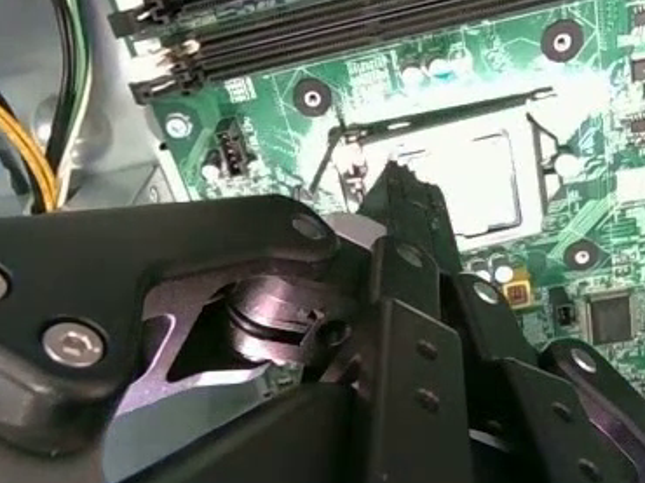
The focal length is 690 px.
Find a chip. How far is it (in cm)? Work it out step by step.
Location: (609, 311)
Edges: (588, 320), (631, 316)
Span in the image = √((631 - 588)² + (320 - 316)²) = 43 px
True span ≈ 1.5 cm
Depth = focal length × true span / span in the image = 690 × 1.5 / 43 = 24.1 cm
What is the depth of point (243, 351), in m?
0.112
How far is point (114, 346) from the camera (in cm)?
7.5
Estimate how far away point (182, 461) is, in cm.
6.9
